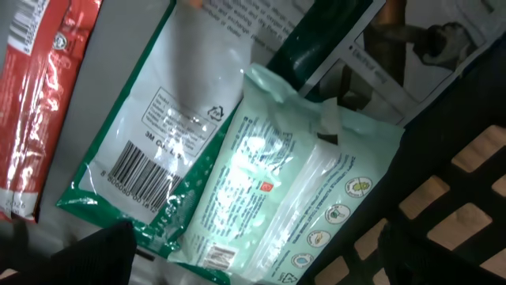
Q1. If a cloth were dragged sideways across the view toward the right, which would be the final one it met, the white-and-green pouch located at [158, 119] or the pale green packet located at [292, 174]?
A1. The pale green packet

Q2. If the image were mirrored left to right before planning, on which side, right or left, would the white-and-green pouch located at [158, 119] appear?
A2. Right

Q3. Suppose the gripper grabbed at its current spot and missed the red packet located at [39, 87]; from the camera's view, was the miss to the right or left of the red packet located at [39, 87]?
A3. Right

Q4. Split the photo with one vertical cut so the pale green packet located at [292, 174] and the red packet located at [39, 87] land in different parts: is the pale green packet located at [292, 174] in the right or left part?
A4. Right

